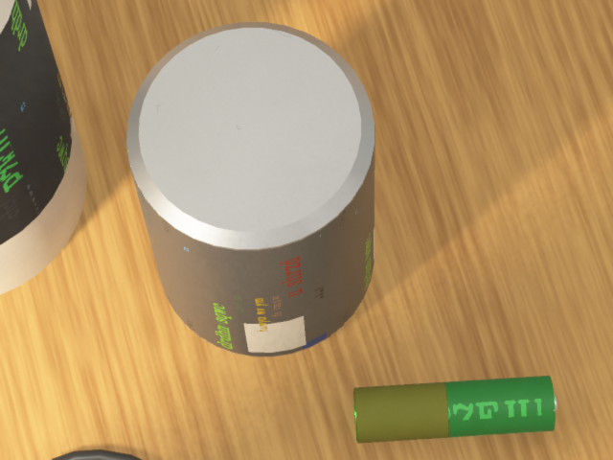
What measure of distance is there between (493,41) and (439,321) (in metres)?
0.107

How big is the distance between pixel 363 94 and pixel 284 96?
24mm

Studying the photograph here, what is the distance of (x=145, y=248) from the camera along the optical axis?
0.746 m

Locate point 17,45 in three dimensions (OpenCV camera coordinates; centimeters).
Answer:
(-8.3, -5.3, 62.1)

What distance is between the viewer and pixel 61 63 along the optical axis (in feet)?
2.533

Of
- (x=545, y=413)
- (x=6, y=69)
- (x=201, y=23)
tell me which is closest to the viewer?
(x=6, y=69)

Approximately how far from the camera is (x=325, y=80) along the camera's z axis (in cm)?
64.6

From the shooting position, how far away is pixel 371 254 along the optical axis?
71.2 centimetres

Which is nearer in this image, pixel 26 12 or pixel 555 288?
pixel 26 12

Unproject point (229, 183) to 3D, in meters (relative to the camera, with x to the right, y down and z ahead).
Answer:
(-0.023, -0.014, 0.634)

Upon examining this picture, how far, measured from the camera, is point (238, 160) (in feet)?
2.090

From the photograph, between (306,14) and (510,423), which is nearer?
(510,423)

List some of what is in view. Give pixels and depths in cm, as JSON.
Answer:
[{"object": "can", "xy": [257, 186], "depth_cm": 63.4}]

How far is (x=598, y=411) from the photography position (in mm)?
720

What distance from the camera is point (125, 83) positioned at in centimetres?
76.9

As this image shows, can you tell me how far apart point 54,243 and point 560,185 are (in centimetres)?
17.6

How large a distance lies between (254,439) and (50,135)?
0.124m

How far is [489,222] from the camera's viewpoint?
746mm
